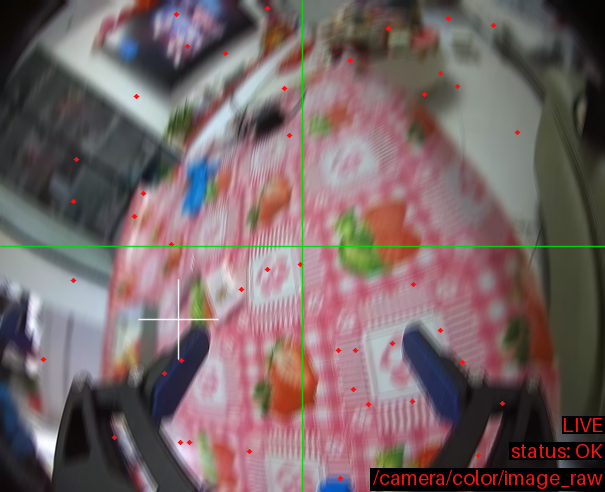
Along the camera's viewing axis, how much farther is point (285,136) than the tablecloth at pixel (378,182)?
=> About 5.3 inches
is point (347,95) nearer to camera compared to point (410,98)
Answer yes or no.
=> No
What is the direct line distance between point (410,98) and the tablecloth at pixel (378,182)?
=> About 5.1 inches
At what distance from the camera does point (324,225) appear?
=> About 10.4 inches
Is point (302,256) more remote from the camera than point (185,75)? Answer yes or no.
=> No
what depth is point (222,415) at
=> About 9.3 inches
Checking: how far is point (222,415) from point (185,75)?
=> About 98.1 inches
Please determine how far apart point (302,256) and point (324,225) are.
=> About 1.7 inches
